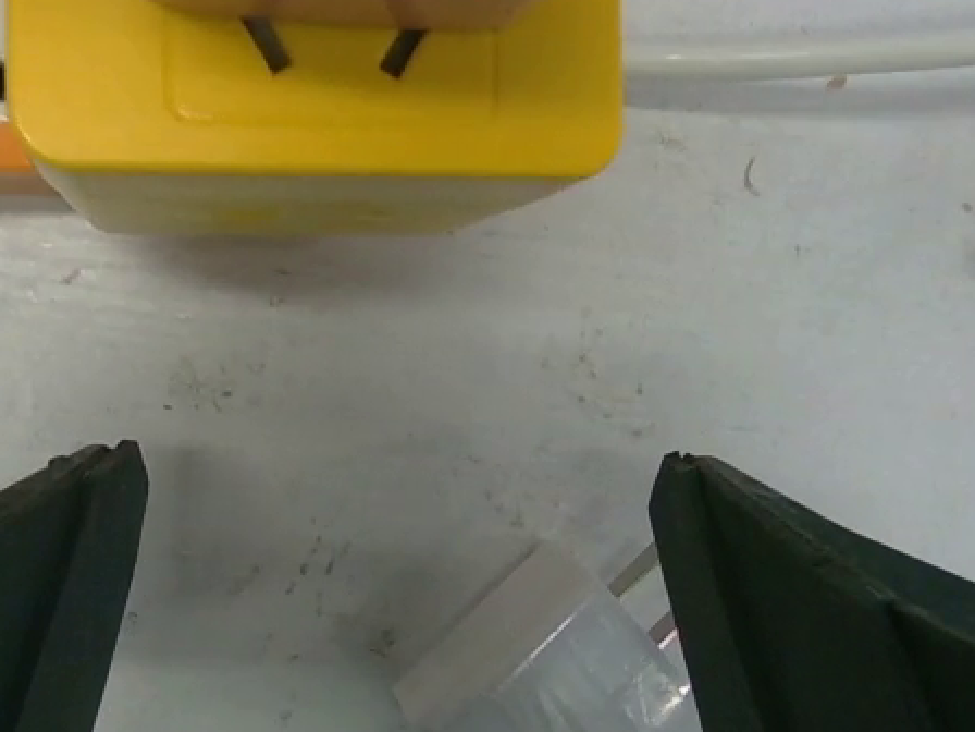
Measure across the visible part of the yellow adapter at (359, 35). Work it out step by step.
Physical size ≈ 5.8 cm
Edges: (8, 29), (622, 41)
Apparent size = √((622 − 8)² + (41 − 29)²) = 614 px
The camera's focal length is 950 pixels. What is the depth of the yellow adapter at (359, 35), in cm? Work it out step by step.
Distance from the camera = focal length × physical size ÷ apparent size = 950 × 5.8 ÷ 614 = 9.0 cm
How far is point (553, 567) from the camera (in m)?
0.176
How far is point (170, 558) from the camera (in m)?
0.176
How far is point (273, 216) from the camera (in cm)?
12.9
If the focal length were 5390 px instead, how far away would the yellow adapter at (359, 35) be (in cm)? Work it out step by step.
Distance from the camera = focal length × physical size ÷ apparent size = 5390 × 5.8 ÷ 614 = 50.9 cm
